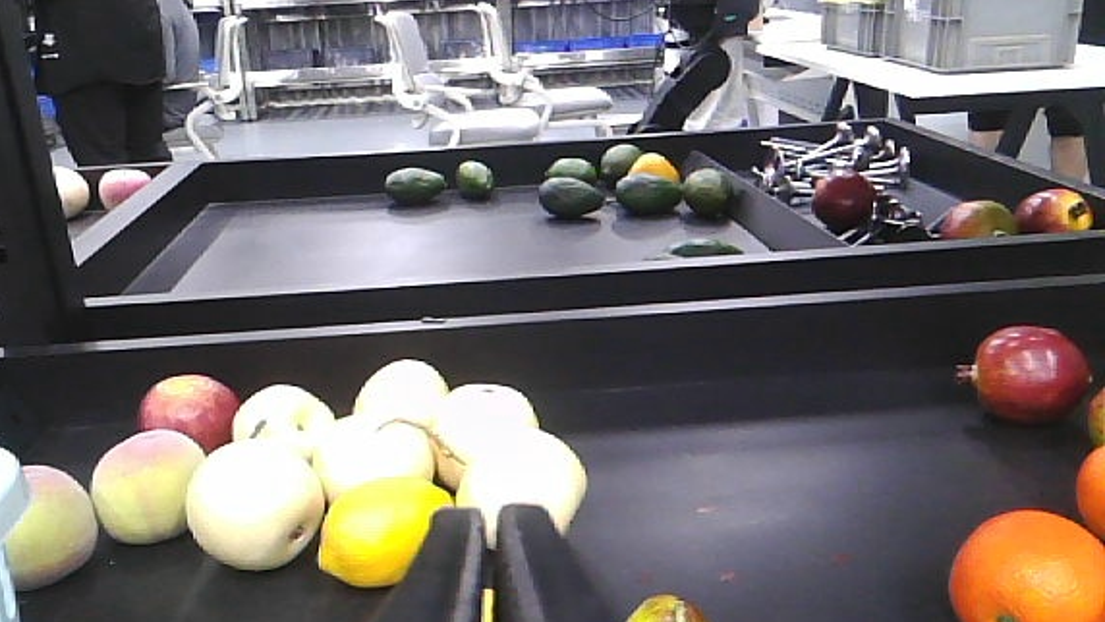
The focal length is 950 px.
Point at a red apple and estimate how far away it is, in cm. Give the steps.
Location: (845, 196)
Edge pixels: (822, 178), (865, 220)
Apparent span = √((865 - 822)² + (220 - 178)²) = 60 px
Real span ≈ 7.6 cm
Depth = focal length × real span / apparent span = 950 × 7.6 / 60 = 120.3 cm
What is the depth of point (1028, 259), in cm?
91.9
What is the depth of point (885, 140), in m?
1.534
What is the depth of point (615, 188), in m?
1.537
